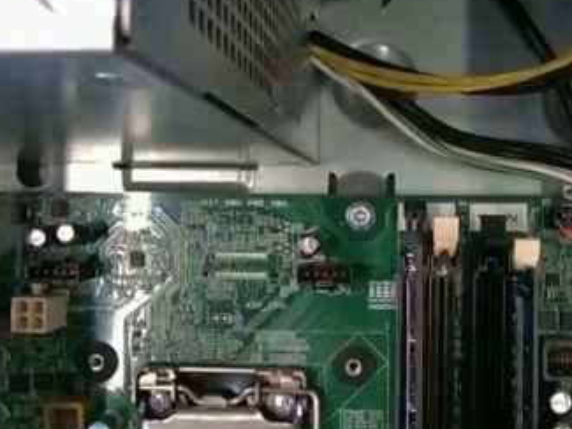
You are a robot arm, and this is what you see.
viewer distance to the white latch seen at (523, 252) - 172 millimetres
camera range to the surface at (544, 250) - 192 millimetres
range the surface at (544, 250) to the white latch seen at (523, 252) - 24 millimetres
